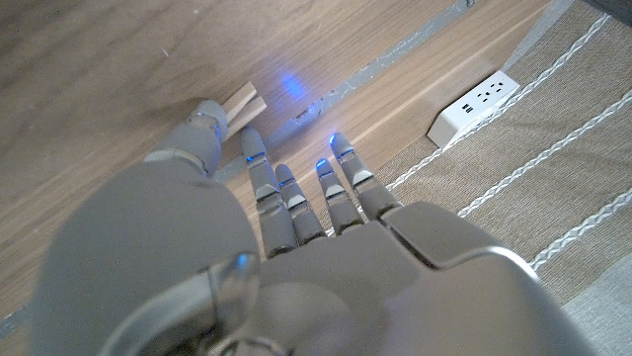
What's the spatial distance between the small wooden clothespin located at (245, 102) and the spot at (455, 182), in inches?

approx. 16.9 inches

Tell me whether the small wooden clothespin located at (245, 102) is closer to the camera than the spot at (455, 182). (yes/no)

yes

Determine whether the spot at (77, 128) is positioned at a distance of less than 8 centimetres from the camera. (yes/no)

no

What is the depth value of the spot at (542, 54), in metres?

approx. 0.464 metres

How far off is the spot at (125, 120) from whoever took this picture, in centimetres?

approx. 11.9 centimetres

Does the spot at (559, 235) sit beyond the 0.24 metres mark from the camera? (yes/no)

yes

